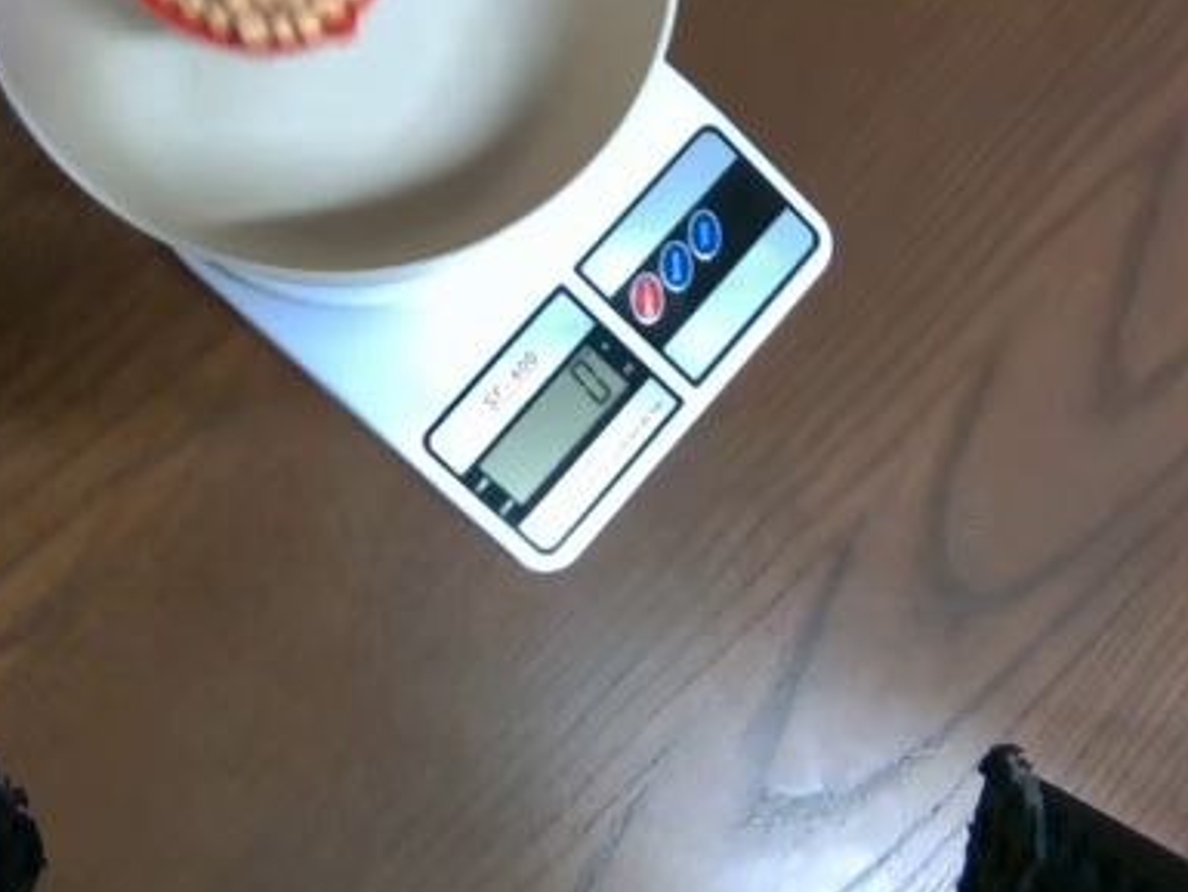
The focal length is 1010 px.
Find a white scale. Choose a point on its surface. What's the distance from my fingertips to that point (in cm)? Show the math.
Where the fingertips would meet: at (495, 830), depth: about 9.5 cm
White scale: at (538, 365), depth: about 31.6 cm
Forward = object depth - fingertip depth = 31.6 - 9.5 = 22.1 cm
Right of the fingertips: about 1.1 cm
Down from the fingertips: about -6.8 cm
Total distance = sqrt(forward^2 + right^2 + down^2) = sqrt(22.1^2 + 1.1^2 + (-6.8)^2) = 23.1 cm
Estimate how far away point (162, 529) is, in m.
0.321
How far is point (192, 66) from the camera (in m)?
0.288
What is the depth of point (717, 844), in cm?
32.9
